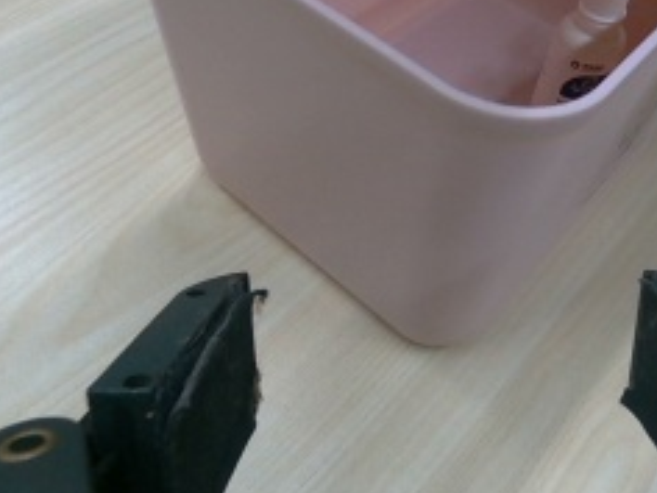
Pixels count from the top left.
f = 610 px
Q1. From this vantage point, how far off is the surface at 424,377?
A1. roughly 22.4 cm

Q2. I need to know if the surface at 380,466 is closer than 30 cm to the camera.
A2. yes

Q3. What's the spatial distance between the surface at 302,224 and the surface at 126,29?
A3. roughly 17.7 cm

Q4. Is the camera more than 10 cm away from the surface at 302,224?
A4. yes

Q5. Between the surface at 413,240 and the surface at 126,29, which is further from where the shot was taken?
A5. the surface at 126,29

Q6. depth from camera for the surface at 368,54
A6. roughly 13.3 cm

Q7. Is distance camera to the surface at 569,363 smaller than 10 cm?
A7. no

